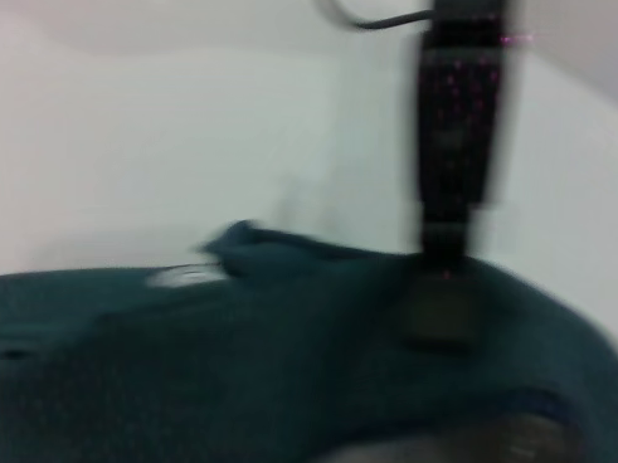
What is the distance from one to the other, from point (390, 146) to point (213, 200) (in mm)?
154

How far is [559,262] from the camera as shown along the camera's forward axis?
583 millimetres

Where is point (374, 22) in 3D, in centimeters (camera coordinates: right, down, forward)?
(5.3, -17.0, 62.7)

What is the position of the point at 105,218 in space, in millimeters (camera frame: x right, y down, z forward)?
(-115, -7, 437)

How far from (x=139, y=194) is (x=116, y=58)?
3.87 inches

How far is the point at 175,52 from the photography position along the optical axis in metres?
0.517

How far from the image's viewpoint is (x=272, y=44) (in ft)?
1.844

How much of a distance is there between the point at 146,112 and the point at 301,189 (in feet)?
0.352

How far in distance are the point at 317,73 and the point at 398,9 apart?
0.132 metres

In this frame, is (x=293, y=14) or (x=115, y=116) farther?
(x=293, y=14)

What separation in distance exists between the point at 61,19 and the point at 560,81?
0.449 m

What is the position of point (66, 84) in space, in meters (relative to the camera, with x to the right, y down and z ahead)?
(-0.144, -0.087, 0.469)

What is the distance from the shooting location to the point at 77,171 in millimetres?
444

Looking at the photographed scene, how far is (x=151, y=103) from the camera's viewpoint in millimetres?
485

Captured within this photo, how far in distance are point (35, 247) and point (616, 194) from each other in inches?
19.19

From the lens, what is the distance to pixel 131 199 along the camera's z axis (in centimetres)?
45.0

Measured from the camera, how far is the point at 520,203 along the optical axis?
0.596 meters

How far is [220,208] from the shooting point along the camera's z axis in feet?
1.536

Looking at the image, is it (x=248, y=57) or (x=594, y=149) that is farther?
(x=594, y=149)

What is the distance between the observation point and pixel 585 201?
637mm
